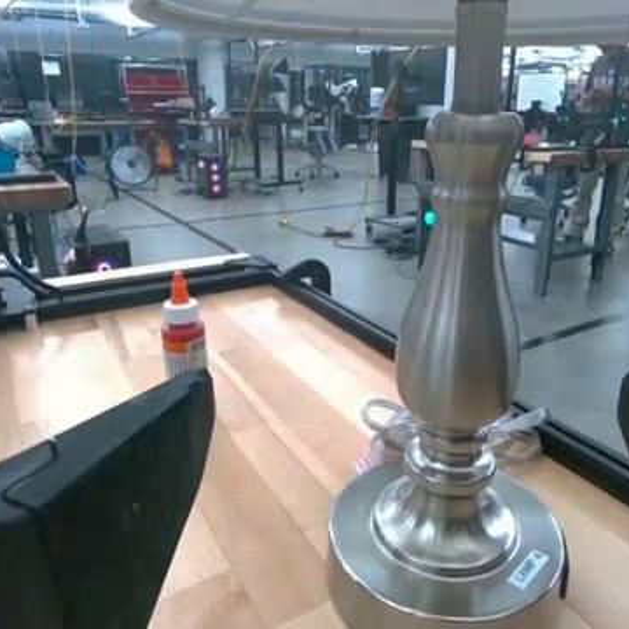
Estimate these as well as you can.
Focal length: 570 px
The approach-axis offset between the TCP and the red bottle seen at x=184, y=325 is 0.326 metres.
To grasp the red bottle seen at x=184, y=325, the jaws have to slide left.
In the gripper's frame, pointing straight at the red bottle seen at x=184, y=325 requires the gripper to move down.
